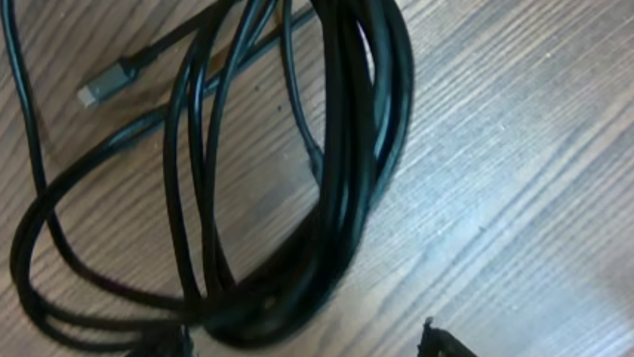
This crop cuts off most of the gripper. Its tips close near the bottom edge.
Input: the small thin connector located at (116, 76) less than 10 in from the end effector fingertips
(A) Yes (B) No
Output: A
